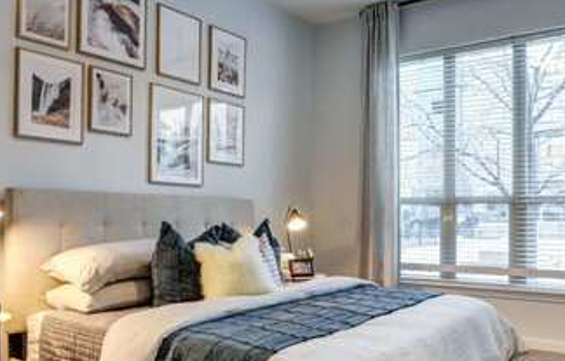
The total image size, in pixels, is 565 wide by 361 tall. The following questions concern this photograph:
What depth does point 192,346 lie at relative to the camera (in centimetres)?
209

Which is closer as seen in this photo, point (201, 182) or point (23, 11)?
point (23, 11)

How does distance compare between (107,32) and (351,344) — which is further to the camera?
(107,32)

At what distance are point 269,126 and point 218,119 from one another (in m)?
0.64

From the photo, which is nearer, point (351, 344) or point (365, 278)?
point (351, 344)

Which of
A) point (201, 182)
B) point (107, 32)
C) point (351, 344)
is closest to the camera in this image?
point (351, 344)

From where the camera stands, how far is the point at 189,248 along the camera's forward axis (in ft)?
9.72

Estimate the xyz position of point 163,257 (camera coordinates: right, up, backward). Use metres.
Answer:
(-0.62, -0.41, -2.89)

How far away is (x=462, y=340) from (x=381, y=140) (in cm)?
250

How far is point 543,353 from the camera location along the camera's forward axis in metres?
3.97

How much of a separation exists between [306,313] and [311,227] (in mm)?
2741

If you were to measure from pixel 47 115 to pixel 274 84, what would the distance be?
2.20 m

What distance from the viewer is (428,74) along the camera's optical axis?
4779mm

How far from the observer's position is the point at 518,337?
320 centimetres

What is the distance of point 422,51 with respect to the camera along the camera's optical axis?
4759 millimetres

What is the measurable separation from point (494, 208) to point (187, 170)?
243 centimetres

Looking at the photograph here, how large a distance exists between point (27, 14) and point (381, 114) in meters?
2.83

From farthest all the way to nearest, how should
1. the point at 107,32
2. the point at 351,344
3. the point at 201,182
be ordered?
the point at 201,182, the point at 107,32, the point at 351,344

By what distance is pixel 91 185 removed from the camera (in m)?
3.47

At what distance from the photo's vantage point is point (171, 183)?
4.00 meters

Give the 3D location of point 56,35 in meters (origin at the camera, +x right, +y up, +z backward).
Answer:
(-1.31, 0.84, -3.29)

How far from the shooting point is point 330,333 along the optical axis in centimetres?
220

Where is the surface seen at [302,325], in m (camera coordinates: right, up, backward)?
(0.09, -0.62, -2.31)
